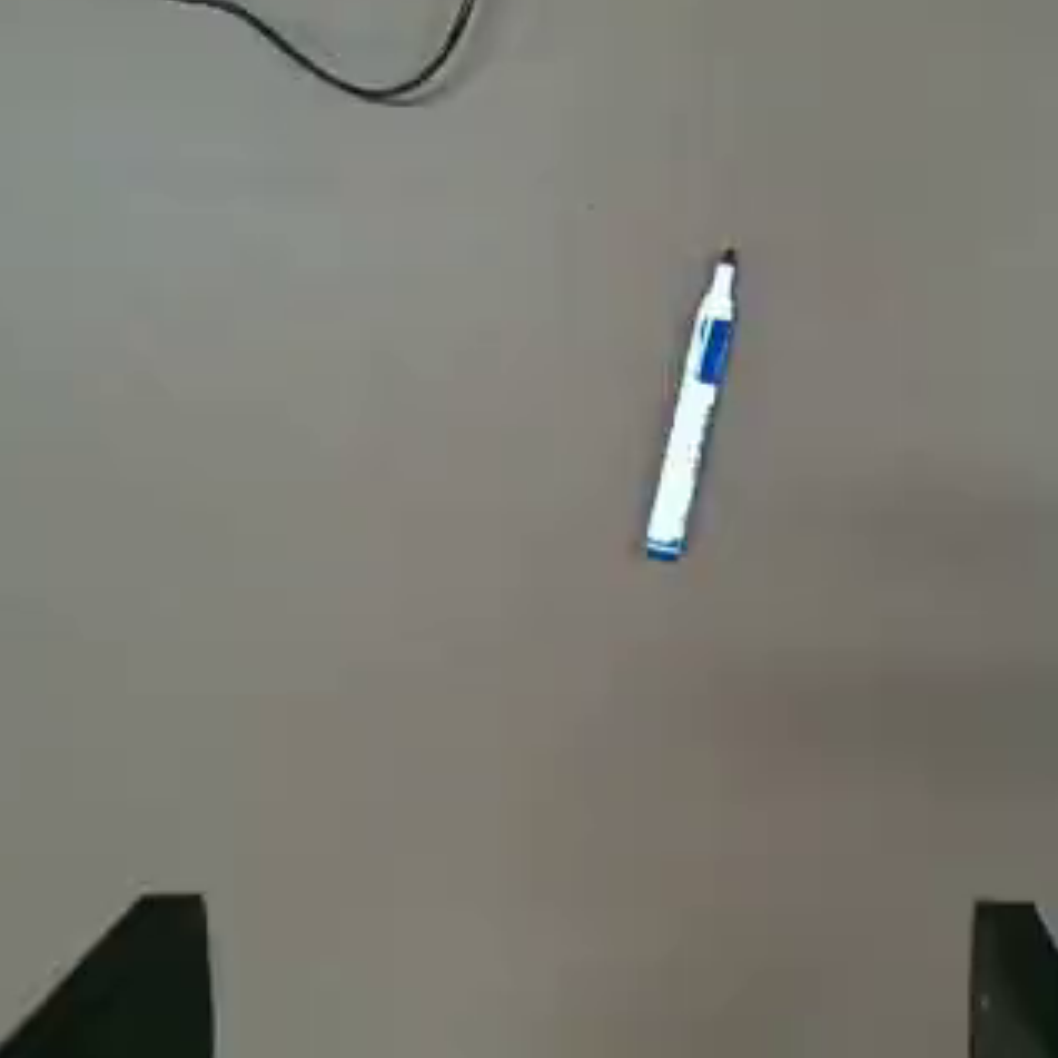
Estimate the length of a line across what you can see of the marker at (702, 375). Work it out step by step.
True size ≈ 13.8 cm
Edges: (661, 560), (731, 247)
Size in the image = √((731 − 661)² + (560 − 247)²) = 321 px
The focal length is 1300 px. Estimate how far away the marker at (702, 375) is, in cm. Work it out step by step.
Depth = focal length × true size ÷ size in the image = 1300 × 13.8 ÷ 321 = 55.9 cm
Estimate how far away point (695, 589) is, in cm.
57.5
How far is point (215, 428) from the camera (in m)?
0.562
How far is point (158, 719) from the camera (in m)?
0.576
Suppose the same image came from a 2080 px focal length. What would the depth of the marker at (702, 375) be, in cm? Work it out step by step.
Depth = focal length × true size ÷ size in the image = 2080 × 13.8 ÷ 321 = 89.4 cm
